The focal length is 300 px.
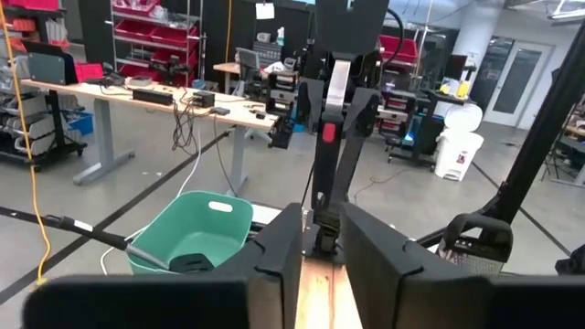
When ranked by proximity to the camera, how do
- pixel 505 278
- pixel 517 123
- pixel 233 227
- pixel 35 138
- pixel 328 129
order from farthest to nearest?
1. pixel 517 123
2. pixel 35 138
3. pixel 233 227
4. pixel 328 129
5. pixel 505 278

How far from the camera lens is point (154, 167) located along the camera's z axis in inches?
112.23

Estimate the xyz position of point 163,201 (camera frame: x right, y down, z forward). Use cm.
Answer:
(-106.4, 27.8, 238.0)

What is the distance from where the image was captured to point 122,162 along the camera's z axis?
283.1 centimetres

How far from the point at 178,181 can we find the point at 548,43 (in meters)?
6.08

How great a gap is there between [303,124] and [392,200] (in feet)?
9.26

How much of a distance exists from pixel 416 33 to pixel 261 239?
4.86 metres

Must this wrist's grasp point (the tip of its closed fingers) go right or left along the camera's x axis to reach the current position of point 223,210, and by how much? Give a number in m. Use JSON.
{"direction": "left", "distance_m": 0.190}

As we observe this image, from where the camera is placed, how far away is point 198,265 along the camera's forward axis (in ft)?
2.12

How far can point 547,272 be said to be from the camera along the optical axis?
2.26 meters

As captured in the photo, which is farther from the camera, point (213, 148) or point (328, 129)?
point (213, 148)

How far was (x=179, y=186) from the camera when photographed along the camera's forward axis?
2.62 m

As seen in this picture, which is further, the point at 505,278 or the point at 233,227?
the point at 233,227

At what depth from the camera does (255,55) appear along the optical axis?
327.1 cm

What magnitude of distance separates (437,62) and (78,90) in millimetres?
4277

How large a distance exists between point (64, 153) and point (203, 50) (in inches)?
106.47

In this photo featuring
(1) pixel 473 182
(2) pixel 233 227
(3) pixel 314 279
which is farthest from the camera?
(1) pixel 473 182

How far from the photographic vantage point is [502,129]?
5.32m

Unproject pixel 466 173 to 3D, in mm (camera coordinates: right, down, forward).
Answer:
(2333, 82, 3994)

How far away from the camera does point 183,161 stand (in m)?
3.06

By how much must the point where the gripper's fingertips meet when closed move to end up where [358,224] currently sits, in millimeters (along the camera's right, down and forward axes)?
(8, -3, -25)

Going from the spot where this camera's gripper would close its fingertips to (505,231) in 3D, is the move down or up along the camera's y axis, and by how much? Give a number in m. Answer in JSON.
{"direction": "down", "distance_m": 0.105}

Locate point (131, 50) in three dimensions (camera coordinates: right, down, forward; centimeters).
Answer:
(-255.8, -181.9, 458.0)

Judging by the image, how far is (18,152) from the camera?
2.37 meters

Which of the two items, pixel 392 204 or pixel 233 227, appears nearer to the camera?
pixel 233 227

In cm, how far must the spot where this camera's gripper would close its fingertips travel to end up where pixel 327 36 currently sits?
24.5

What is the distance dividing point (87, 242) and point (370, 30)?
214.6 cm
